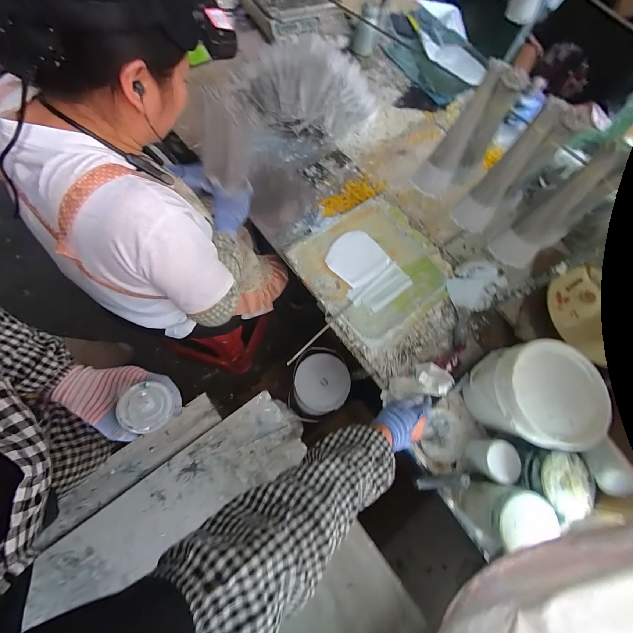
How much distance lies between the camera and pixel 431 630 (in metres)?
0.514

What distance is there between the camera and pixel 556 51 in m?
0.955

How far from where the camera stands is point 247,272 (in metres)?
0.789

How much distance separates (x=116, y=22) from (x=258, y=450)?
679mm

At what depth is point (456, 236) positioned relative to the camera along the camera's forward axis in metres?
0.850

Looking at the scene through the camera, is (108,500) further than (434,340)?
No

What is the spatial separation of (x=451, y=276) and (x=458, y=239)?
0.489 feet

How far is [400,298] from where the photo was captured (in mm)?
774

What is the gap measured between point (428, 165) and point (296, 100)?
54.8 cm

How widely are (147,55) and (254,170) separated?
54.4cm

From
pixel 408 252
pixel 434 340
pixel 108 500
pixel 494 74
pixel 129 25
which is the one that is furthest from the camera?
pixel 408 252

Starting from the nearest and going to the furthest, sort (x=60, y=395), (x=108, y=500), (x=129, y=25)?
1. (x=129, y=25)
2. (x=60, y=395)
3. (x=108, y=500)

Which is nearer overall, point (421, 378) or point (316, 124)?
point (421, 378)

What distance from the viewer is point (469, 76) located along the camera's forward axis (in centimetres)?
105.5

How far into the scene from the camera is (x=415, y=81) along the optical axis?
1045 millimetres

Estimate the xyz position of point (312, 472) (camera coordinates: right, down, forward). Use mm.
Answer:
(-5, 203, 364)

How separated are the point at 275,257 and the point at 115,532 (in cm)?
75.4

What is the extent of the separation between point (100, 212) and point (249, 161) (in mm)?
598

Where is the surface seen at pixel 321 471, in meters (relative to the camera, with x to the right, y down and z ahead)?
(0.007, 0.203, 0.367)

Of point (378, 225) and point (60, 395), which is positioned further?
point (378, 225)

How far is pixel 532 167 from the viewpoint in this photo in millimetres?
525

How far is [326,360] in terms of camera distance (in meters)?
1.017

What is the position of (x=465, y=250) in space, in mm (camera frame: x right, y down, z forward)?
(448, -198, 843)
